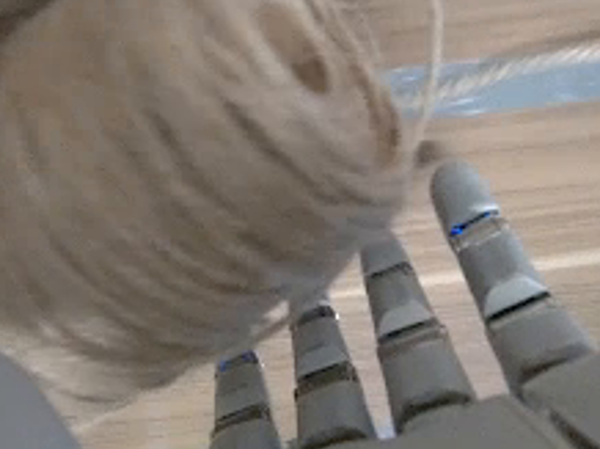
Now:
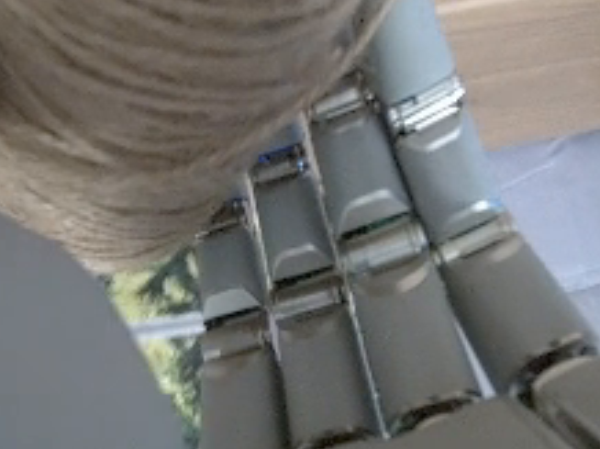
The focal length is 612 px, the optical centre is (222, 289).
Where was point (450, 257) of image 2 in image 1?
moved
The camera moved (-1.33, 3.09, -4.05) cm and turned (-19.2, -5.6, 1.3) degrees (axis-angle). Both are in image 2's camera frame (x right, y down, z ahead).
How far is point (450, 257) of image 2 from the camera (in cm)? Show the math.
In image 1: it moved, so can't triangulate
Estimated depth ~ 11.6 cm
